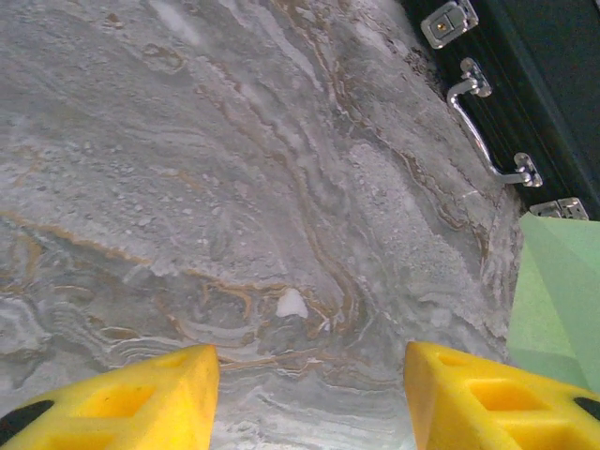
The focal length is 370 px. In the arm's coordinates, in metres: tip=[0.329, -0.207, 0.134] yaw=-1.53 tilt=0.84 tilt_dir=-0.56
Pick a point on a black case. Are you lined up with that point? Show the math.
Black case: pixel (544, 75)
Where the gripper would land if it went straight down: (190, 333)
Gap right in the image ≈ 0.240 m
Gap up in the image ≈ 0.188 m
Image right, in the arm's axes = (cos(yaw), sin(yaw)) = (cos(-1.53), sin(-1.53)) = (0.041, -0.999)
Image up, in the arm's axes = (-sin(yaw), cos(yaw)) = (0.999, 0.041)
Move = gap right · image right + gap up · image up = 0.240 · (0.041, -0.999) + 0.188 · (0.999, 0.041) = (0.198, -0.232) m
Goal = tip + move = (0.329, -0.207) + (0.198, -0.232) = (0.527, -0.439) m
Distance to move = √(0.198² + (-0.232)²) = 0.305 m
Lined up (within 0.02 m)? 0.305 ≥ 0.02, so no
